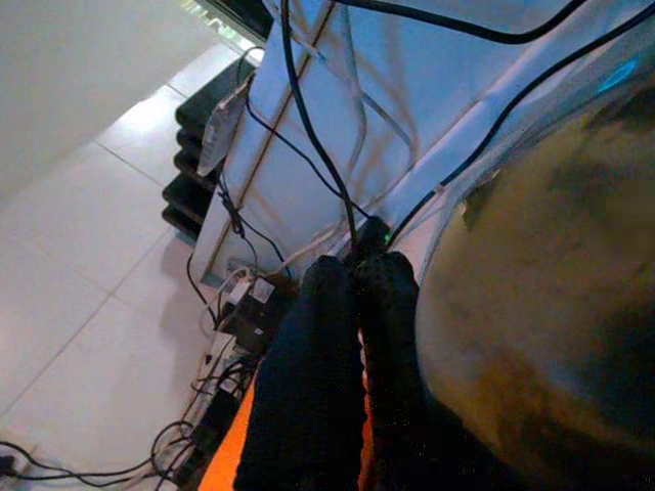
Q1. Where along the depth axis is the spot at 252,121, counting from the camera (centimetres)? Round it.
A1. I'd say 48 cm.

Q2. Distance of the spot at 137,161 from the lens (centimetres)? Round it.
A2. Somewhere near 96 cm.

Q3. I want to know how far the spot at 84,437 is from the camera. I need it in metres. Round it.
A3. Close to 0.71 m.

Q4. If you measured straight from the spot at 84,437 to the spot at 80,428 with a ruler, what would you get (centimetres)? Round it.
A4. Around 2 cm, point to point.

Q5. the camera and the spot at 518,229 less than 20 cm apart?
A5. yes

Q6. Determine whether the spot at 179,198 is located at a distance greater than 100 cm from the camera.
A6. no

